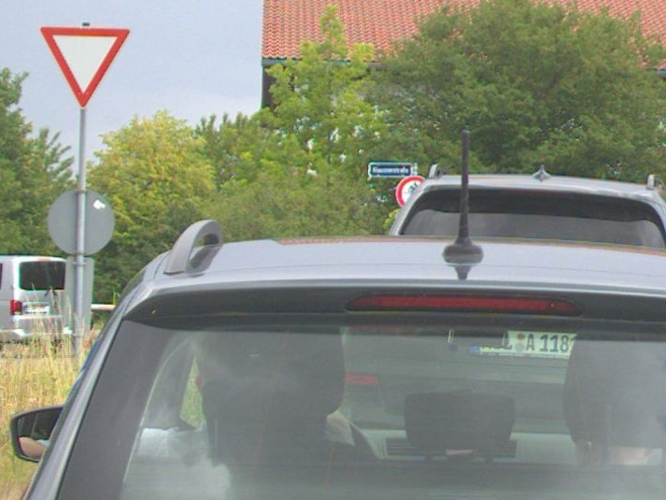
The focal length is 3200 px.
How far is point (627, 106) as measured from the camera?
58576 millimetres

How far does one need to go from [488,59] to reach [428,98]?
57.6 inches

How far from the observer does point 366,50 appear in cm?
6303

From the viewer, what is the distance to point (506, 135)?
59456mm

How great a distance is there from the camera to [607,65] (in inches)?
2291

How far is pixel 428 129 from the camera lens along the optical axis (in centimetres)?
5807

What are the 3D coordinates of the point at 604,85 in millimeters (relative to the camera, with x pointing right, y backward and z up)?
(4905, -57628, 2951)

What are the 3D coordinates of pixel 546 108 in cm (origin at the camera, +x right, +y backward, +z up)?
(387, -5797, 254)

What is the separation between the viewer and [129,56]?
94.5 ft

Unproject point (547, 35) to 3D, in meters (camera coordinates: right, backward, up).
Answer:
(3.88, -57.72, 3.85)

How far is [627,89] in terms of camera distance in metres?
57.9

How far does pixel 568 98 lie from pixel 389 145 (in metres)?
5.01

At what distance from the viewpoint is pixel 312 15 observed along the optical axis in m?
71.3

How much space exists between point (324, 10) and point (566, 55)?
561 inches

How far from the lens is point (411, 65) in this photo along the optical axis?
67.1m

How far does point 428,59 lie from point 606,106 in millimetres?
3674
